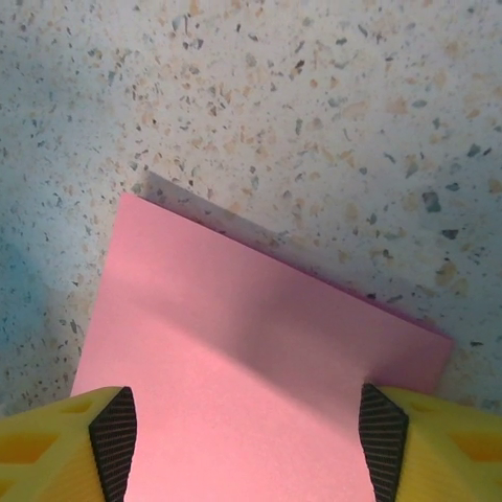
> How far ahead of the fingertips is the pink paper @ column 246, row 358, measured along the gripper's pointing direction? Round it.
2 centimeters
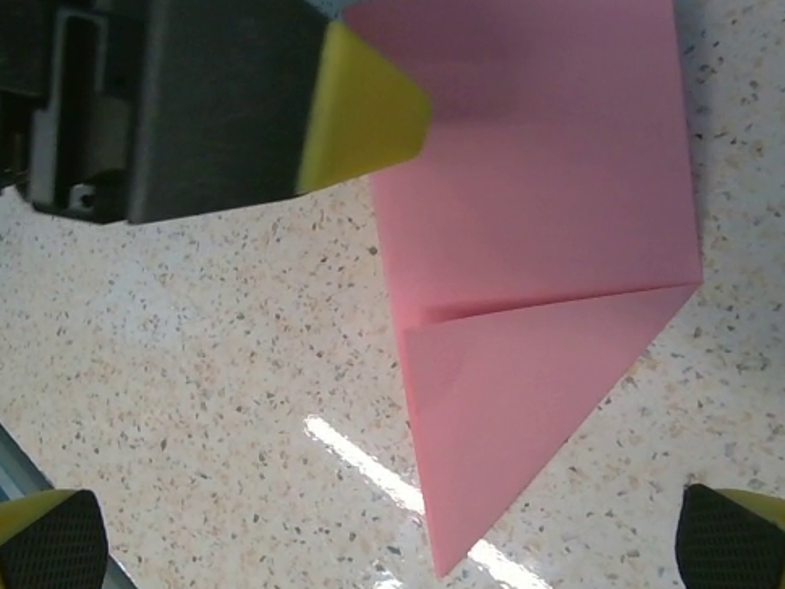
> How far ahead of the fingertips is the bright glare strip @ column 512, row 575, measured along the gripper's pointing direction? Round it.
8 centimeters
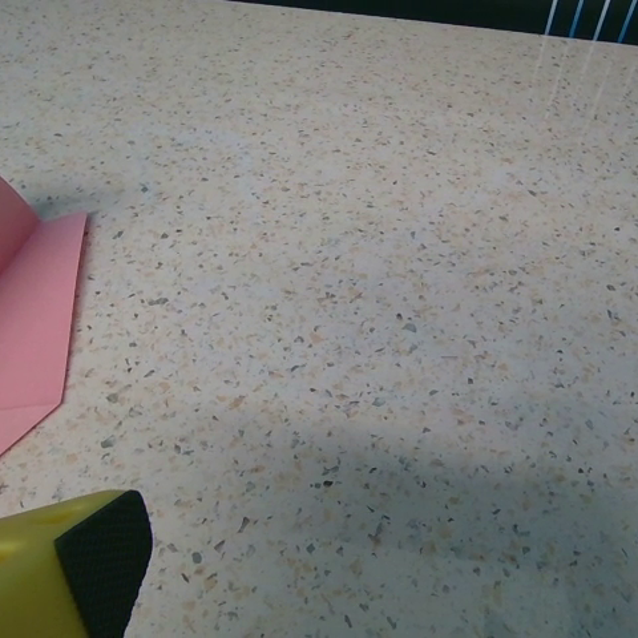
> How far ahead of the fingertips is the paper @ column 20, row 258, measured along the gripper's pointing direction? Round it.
14 centimeters
